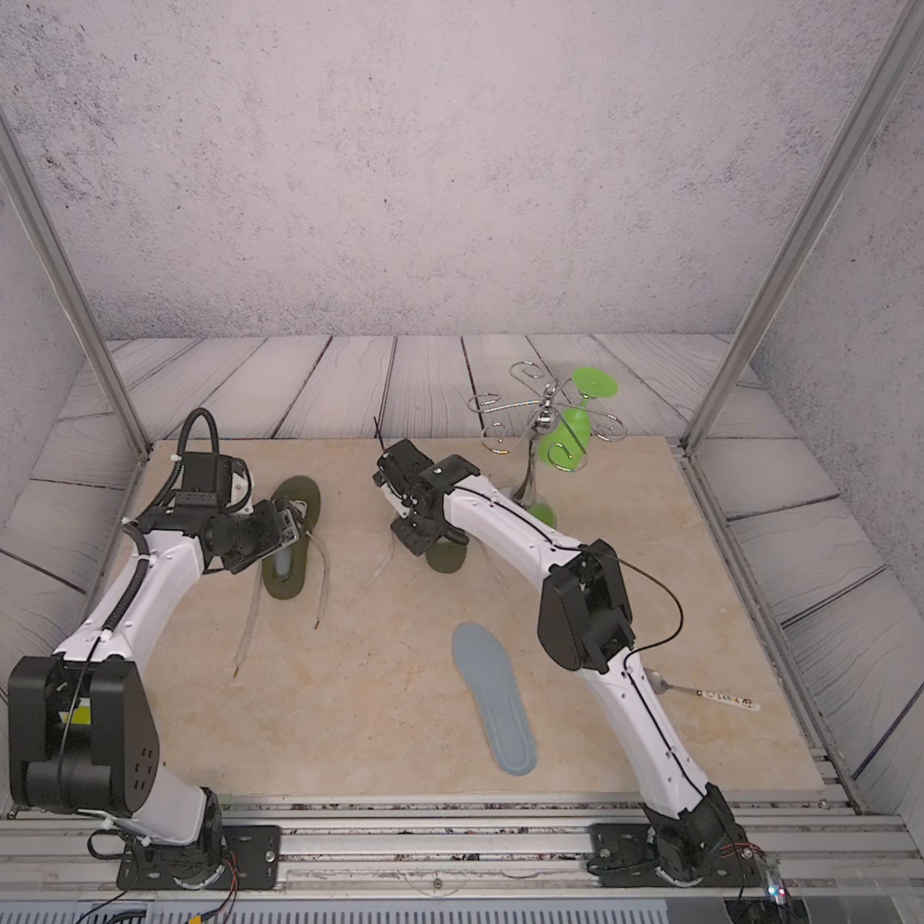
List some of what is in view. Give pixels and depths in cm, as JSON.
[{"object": "grey insole left one", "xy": [487, 669], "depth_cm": 92.2}, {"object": "chrome metal stand", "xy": [537, 407], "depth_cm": 88.3}, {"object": "aluminium base rail", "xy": [397, 848], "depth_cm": 76.0}]
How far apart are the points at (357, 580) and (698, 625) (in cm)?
57.5
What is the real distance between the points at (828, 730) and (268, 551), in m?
0.896
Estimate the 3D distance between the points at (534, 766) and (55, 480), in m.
0.868
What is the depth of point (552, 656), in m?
0.675
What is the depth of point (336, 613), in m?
0.983
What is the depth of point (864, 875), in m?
0.729
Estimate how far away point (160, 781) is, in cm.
55.2
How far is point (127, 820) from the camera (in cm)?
47.0
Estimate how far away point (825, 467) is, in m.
0.905
